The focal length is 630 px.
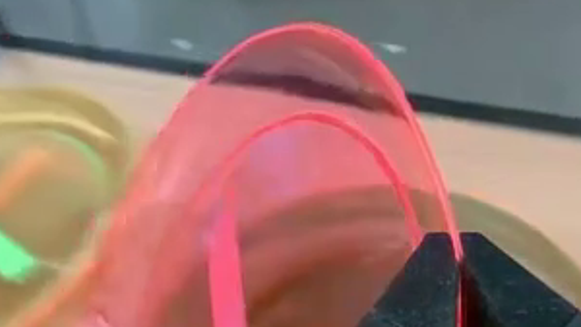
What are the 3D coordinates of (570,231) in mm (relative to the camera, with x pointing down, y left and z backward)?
(27, -108, -229)

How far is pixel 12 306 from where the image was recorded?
256 mm

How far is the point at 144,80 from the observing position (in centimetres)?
34.4

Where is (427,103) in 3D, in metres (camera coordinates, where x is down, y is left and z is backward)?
(-0.168, -0.384, -1.715)

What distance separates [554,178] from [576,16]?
6.094ft

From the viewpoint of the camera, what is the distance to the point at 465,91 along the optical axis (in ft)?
5.630

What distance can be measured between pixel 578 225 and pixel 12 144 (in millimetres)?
262

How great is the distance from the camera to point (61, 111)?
0.320 metres

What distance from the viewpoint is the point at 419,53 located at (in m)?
1.874

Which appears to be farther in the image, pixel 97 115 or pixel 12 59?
pixel 12 59

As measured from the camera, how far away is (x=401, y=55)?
188.3cm

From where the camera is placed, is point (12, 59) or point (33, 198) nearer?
point (33, 198)

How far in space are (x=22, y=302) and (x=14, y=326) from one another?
1.4cm

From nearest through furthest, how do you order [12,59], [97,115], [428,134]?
[428,134], [97,115], [12,59]

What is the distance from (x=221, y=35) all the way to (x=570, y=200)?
2.007 meters

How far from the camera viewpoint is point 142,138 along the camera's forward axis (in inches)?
12.25

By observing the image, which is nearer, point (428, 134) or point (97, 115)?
point (428, 134)

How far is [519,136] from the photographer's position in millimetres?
266

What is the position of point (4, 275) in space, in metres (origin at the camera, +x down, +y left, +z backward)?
(0.043, 0.108, -0.265)

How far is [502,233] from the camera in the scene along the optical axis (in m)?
0.234

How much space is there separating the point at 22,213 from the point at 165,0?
224.1 centimetres

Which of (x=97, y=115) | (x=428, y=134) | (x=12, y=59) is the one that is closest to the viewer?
(x=428, y=134)

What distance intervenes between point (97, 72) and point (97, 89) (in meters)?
0.016
